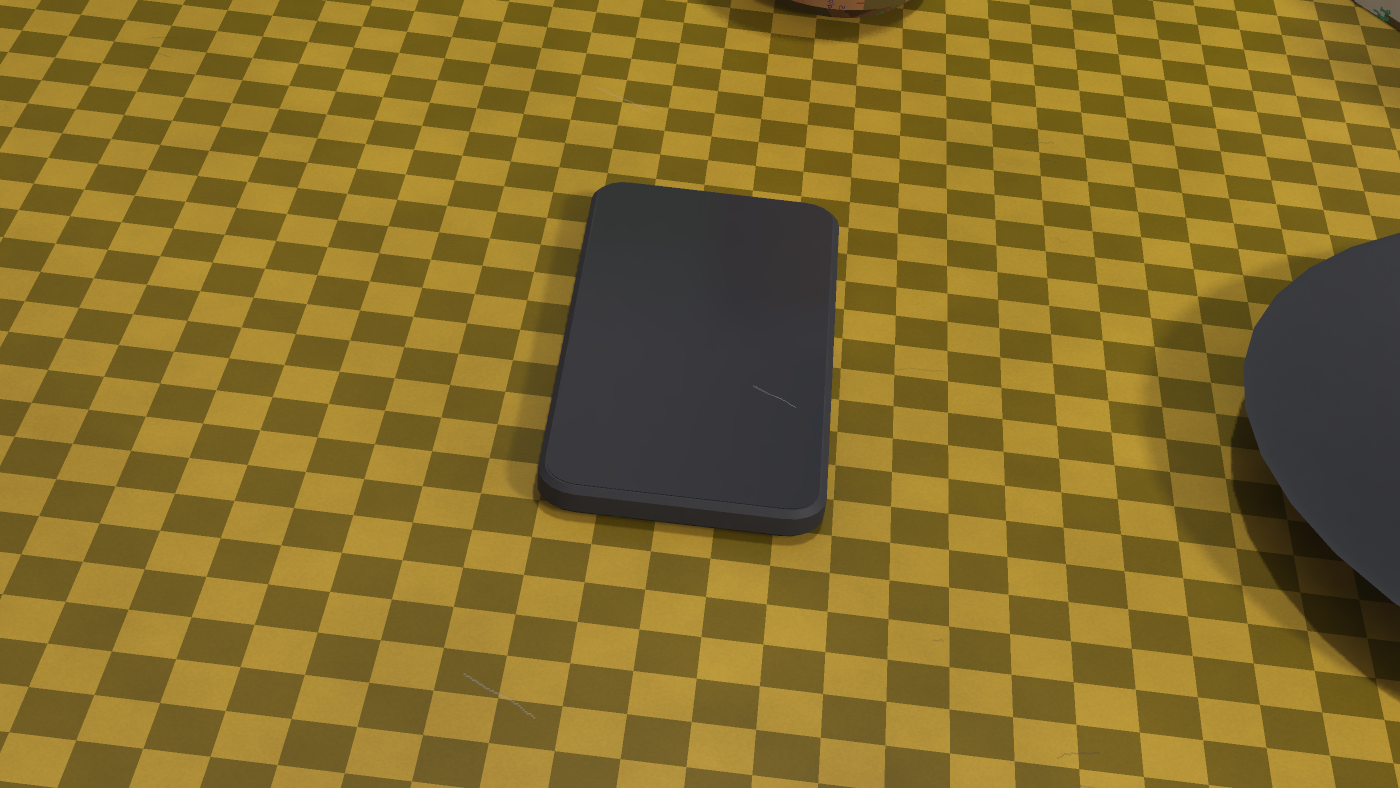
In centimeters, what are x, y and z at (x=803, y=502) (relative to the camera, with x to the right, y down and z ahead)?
(2.5, 2.6, 61.7)

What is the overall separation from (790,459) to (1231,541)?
0.112 meters

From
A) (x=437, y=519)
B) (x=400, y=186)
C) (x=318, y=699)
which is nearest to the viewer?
(x=318, y=699)

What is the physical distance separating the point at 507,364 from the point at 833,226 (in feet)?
0.366

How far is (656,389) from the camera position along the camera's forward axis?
65.0 centimetres

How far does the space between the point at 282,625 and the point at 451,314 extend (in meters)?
0.133

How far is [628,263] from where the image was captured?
2.285 ft

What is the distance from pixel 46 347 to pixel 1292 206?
1.210 feet

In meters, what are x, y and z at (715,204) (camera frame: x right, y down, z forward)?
(0.004, -0.054, 0.726)

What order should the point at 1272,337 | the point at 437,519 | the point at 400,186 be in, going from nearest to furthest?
the point at 437,519 < the point at 1272,337 < the point at 400,186

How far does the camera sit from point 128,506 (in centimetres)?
60.5

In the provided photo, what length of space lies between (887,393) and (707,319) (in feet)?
0.169

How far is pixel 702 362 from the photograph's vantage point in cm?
66.1

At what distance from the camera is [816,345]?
67.3cm

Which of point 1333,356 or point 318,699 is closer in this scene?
point 318,699

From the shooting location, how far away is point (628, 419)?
0.638 meters

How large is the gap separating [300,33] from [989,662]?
0.336 metres

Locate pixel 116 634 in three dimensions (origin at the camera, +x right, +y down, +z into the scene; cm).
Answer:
(-13.0, 5.4, 56.9)

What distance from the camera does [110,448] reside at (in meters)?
0.623

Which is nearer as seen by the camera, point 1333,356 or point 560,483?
point 560,483

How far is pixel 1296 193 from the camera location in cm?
77.9

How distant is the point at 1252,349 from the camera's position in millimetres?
669

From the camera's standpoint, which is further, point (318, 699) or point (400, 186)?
point (400, 186)
